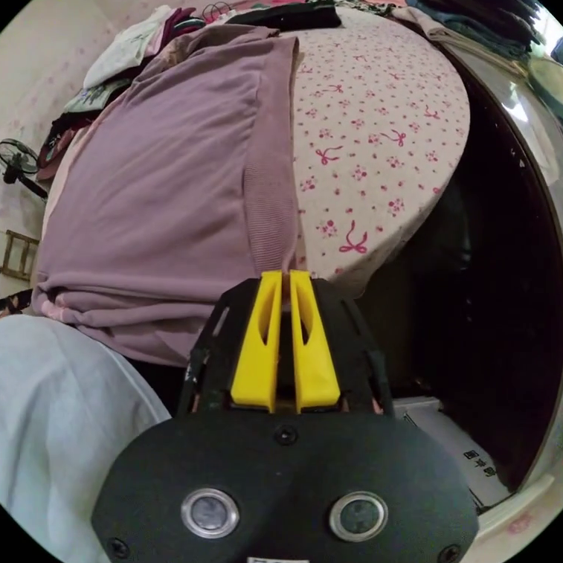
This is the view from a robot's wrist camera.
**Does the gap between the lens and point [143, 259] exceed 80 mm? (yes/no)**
Yes.

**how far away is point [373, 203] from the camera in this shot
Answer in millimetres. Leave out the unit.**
174

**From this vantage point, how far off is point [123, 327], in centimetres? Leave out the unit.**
19.4

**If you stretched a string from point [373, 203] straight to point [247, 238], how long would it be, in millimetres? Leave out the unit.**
122

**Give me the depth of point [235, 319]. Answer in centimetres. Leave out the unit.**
8.7

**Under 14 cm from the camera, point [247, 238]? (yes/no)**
No.

